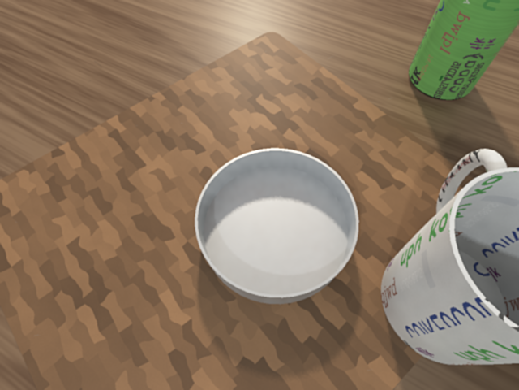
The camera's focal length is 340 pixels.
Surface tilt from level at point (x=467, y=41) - 90°
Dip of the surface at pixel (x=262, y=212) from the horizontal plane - 0°
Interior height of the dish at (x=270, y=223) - 2.3 centimetres
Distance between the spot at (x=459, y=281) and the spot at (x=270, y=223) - 14.8 centimetres
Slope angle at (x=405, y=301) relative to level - 89°
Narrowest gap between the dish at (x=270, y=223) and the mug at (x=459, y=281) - 2.9 centimetres
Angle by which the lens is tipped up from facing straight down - 29°
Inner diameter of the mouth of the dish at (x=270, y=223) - 11.8 centimetres
